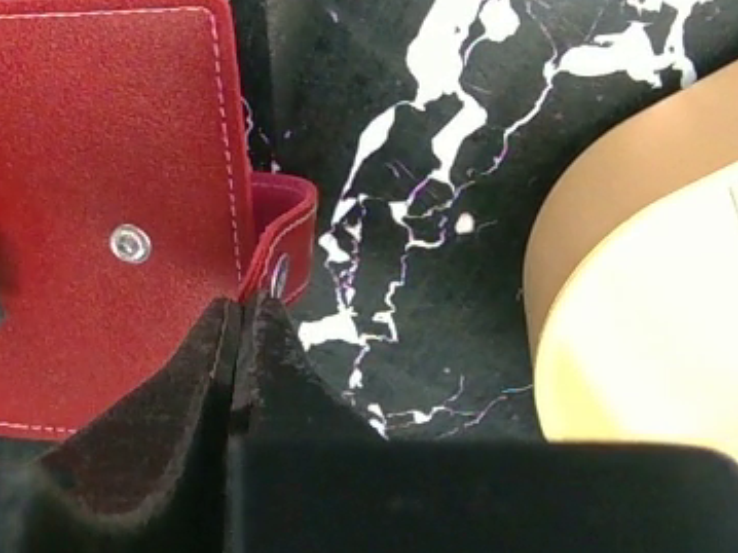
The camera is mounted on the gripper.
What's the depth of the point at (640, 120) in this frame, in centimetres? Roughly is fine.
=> 16 cm
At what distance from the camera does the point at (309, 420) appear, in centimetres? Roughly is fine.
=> 9 cm
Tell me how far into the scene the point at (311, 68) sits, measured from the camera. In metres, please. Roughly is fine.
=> 0.17 m
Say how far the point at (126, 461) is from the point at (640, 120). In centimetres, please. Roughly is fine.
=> 12 cm
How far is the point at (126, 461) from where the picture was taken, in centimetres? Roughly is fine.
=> 8 cm
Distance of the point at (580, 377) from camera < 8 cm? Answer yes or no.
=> no
